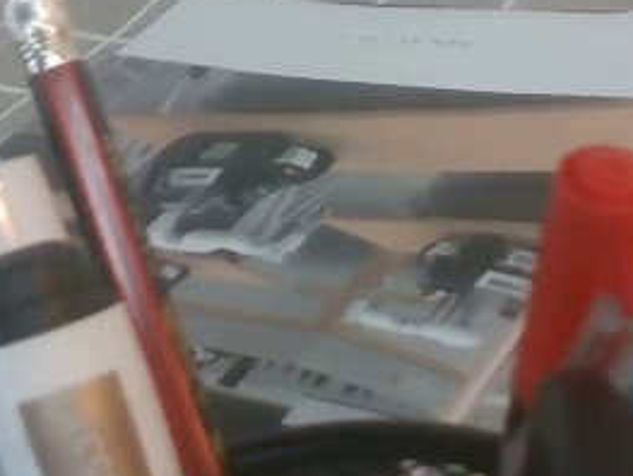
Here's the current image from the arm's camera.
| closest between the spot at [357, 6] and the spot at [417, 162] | spot at [417, 162] |
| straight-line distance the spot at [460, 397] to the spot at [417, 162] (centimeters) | 10 |
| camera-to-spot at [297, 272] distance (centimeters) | 37 |
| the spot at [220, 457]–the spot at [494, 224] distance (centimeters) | 21 |
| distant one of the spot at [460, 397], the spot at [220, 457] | spot at [460, 397] |
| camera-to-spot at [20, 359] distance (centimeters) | 15 |
